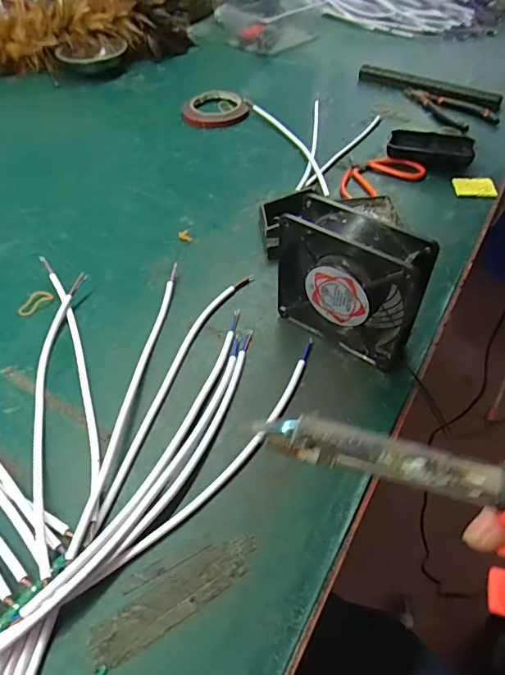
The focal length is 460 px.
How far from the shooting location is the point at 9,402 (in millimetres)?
404

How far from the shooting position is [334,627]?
1.492 ft

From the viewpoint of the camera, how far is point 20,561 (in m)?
0.31

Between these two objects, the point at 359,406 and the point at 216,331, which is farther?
the point at 216,331

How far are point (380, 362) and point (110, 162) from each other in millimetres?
489

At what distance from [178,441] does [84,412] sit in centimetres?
8.8

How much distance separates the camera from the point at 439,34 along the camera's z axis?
3.179ft

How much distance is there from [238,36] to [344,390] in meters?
0.87

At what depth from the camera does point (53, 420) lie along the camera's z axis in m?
0.39

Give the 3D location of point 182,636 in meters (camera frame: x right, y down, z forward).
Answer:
(-0.044, 0.186, 0.288)

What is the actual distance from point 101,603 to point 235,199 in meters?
0.47

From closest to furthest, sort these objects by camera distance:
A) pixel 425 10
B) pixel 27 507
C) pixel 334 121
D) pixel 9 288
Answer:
pixel 27 507 → pixel 9 288 → pixel 334 121 → pixel 425 10

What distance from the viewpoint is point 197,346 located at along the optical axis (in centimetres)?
43.7

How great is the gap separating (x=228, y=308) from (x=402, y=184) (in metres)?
0.31

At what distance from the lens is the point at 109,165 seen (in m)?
0.66

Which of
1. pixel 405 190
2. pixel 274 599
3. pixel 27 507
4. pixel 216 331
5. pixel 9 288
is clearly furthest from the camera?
pixel 405 190

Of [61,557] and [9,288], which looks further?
[9,288]

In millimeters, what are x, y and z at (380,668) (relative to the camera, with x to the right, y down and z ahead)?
(116, 300, 419)

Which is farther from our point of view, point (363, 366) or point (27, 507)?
point (363, 366)

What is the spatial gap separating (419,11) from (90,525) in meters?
1.20

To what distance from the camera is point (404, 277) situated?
33.5 centimetres

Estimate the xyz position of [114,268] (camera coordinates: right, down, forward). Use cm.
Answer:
(-15.4, -7.7, 51.5)

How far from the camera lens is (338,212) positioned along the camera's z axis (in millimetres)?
379
